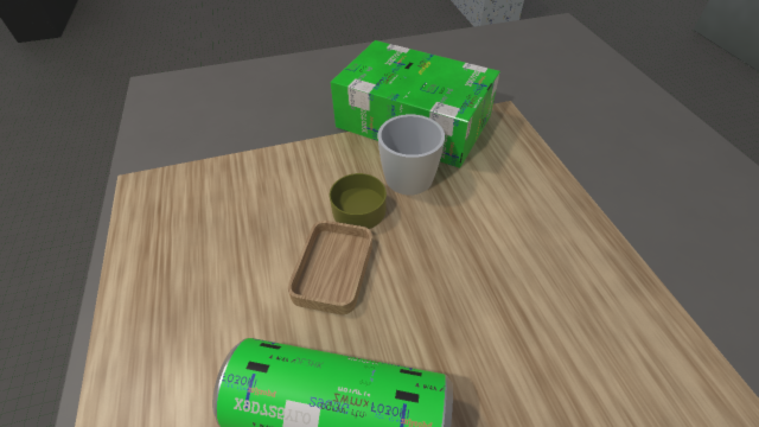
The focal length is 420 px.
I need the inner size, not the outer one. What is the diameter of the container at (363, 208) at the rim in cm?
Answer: Approximately 4.8 centimetres.
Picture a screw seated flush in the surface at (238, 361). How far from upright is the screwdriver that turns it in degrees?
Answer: Approximately 9 degrees.
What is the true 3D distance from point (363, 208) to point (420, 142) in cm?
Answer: Approximately 8.7 centimetres.
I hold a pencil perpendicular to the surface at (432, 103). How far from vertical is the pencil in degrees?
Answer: Approximately 1 degree.
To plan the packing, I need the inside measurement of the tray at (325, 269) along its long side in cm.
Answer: Approximately 7.1 centimetres.
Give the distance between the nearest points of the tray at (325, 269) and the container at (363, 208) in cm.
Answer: Approximately 0.4 centimetres.
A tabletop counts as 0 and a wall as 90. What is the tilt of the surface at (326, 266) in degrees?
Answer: Approximately 0 degrees.
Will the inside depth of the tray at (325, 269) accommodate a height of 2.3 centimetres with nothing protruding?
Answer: Nope.
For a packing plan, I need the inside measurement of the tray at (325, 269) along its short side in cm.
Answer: Approximately 4.7 centimetres.
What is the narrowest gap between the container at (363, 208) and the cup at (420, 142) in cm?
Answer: Approximately 1.1 centimetres.
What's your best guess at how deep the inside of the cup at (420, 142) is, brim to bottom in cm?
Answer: Approximately 4.5 centimetres.
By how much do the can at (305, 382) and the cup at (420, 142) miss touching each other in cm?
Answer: Approximately 16.8 centimetres.
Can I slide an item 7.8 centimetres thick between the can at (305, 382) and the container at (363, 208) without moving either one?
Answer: Yep.
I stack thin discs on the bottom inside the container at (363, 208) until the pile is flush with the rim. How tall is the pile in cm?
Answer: Approximately 1.7 centimetres.
